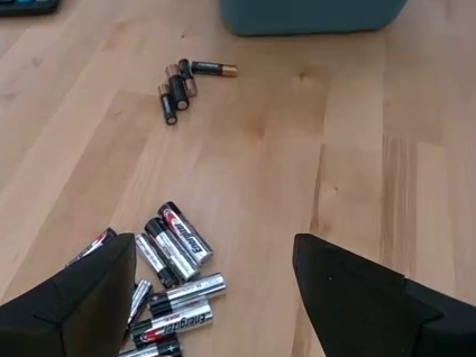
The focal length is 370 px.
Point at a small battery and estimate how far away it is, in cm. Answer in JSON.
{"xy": [153, 329], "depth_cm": 21.7}
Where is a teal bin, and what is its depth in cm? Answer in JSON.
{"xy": [267, 8], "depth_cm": 34.6}
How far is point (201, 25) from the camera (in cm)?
39.7
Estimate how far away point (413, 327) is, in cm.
6.1
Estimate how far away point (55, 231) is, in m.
0.268
